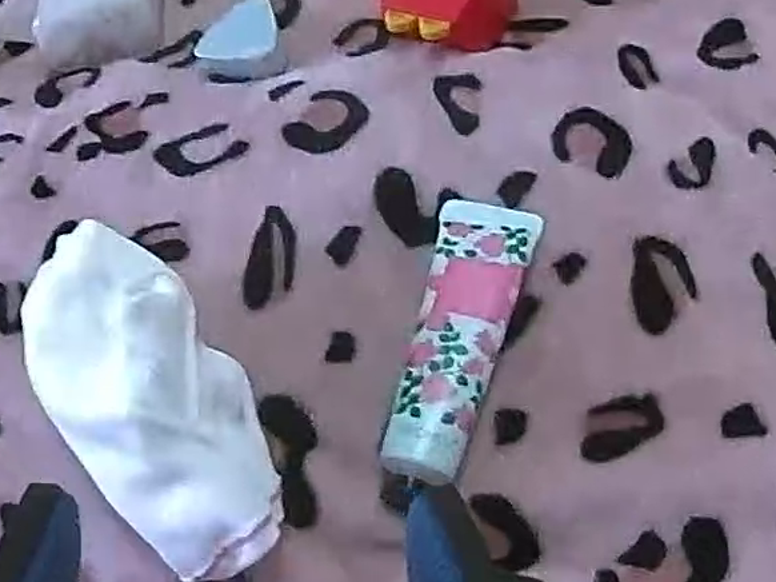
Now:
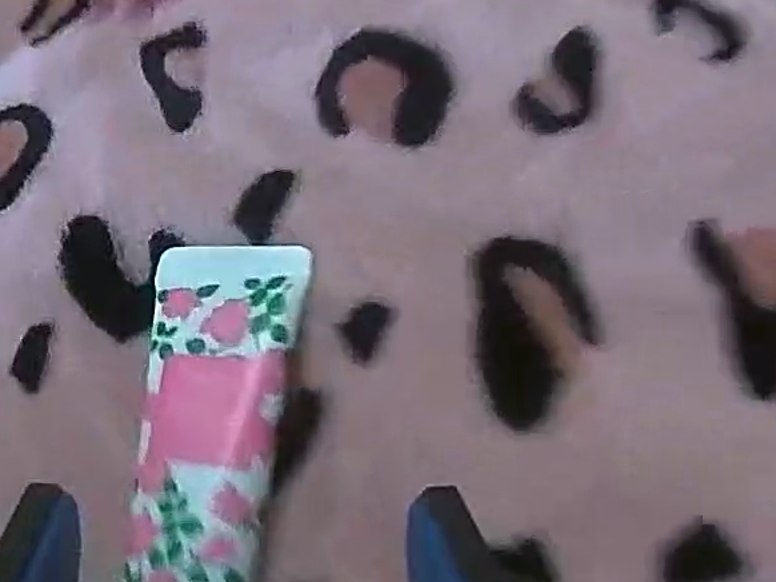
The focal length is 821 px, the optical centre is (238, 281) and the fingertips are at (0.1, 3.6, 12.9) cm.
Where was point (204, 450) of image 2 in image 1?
[472, 309]
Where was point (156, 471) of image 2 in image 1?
[438, 318]
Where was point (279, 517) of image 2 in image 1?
[503, 364]
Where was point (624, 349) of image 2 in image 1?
[711, 306]
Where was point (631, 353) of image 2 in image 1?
[714, 309]
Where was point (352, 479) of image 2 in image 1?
[551, 347]
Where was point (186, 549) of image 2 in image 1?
[455, 362]
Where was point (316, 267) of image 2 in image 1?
[544, 228]
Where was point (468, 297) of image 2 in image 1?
[630, 262]
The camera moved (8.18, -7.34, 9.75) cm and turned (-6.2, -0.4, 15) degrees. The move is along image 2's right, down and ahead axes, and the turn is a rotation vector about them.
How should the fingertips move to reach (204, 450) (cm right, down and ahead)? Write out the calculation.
Same point in image 1: (472, 309)
Lens distortion: small
Without the rotation = (472, 309) rotated by (6.2, 0.4, -15) degrees = (467, 158)
Disparity in y = 158 - 450 = -292 px
Pixels from centre = 158 - 281 = -123 px
Depth = (focal length × move down - pixels from centre × move ahead) / disparity = (821 × (-7.34) - (-123) × 9.75) / (-292) = (-6026.14 - (-1199.25)) / (-292) = -4826.89 / (-292) = 16.5 cm
Right of the camera = (x - centre x) × depth / focal length = (204 - 238) × 16.5 / 821 = -0.7 cm
Down from the camera = (y - centre y) × depth / focal length = (450 - 281) × 16.5 / 821 = 3.4 cm
From the fingertips = (right, down, depth) - fingertips = (-0.7, 3.4, 16.5) - (0.1, 3.6, 12.9) = (-0.8, -0.2, 3.6) cm
Is that point where the fingertips would close? no
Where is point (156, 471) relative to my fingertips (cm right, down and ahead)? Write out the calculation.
Same point in image 1: (438, 318)
Lens distortion: small
Without the rotation = (438, 318) rotated by (6.2, 0.4, -15) degrees = (436, 176)
Disparity in y = 176 - 471 = -295 px
Pixels from centre = 176 - 281 = -105 px
Depth = (focal length × move down - pixels from centre × move ahead) / disparity = (821 × (-7.34) - (-105) × 9.75) / (-295) = (-6026.14 - (-1023.75)) / (-295) = -5002.39 / (-295) = 17.0 cm
Right of the camera = (x - centre x) × depth / focal length = (156 - 238) × 17.0 / 821 = -1.7 cm
Down from the camera = (y - centre y) × depth / focal length = (471 - 281) × 17.0 / 821 = 3.9 cm
From the fingertips = (right, down, depth) - fingertips = (-1.7, 3.9, 17.0) - (0.1, 3.6, 12.9) = (-1.8, 0.3, 4.1) cm
Is that point where the fingertips would close? no
